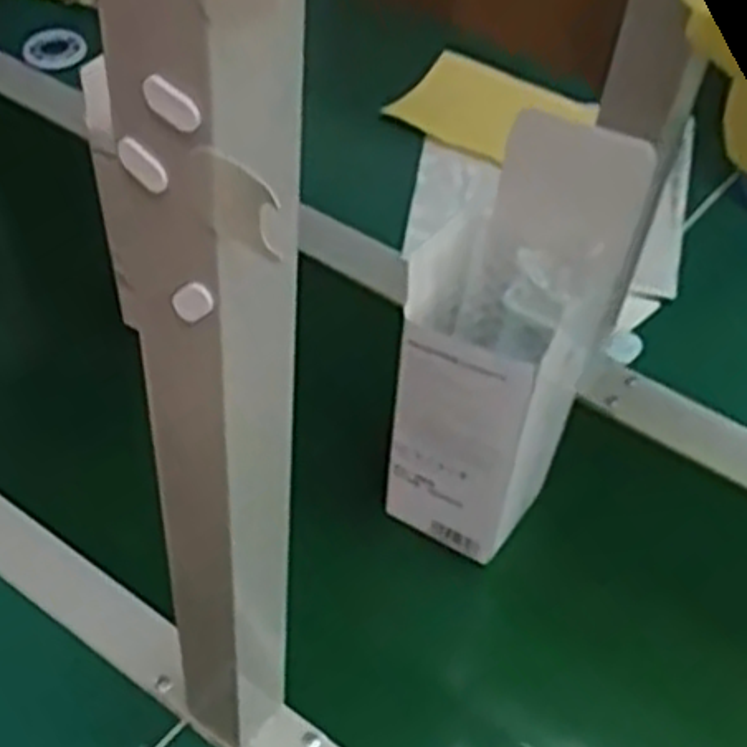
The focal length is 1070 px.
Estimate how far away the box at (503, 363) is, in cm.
58.3
